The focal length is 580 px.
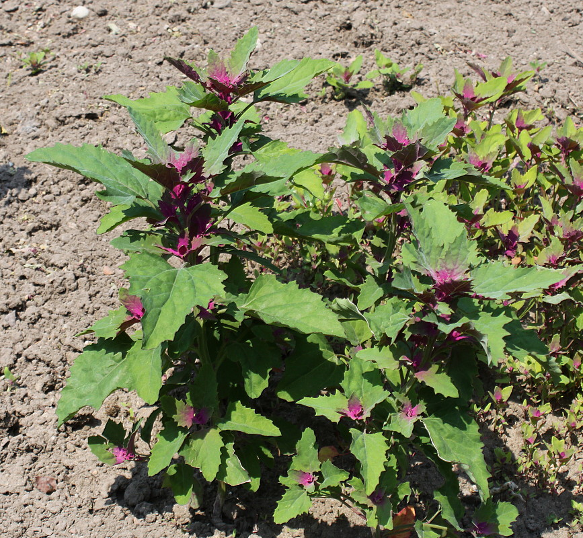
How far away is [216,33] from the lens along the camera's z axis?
503 centimetres

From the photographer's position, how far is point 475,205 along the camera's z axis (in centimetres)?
335

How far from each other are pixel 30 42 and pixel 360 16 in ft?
9.39

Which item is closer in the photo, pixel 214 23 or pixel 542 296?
pixel 542 296

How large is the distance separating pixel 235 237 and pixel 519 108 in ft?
9.74

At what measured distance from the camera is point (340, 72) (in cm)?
470

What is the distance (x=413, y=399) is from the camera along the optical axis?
2477 millimetres

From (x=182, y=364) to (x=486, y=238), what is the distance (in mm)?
2159

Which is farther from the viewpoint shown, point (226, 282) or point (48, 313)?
point (48, 313)

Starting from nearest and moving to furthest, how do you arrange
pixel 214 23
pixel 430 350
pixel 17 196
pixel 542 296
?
pixel 430 350 → pixel 542 296 → pixel 17 196 → pixel 214 23

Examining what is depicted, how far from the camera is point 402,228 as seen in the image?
284 cm

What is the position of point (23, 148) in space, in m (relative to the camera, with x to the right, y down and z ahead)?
(-1.89, -0.85, 4.10)

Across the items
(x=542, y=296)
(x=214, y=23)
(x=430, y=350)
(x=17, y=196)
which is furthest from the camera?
(x=214, y=23)

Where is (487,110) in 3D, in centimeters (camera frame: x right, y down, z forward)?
(164, -133, 486)

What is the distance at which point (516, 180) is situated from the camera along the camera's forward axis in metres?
3.62

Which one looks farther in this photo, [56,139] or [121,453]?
[56,139]

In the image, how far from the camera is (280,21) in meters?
5.25

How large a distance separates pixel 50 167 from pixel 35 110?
57cm

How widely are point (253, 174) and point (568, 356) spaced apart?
2339 mm

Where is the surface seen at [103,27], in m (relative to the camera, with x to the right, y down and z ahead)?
(-1.62, -2.07, 4.98)

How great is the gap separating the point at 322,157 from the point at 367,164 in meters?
0.29

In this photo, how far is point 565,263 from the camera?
3.33 metres

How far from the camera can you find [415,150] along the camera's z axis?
244 cm
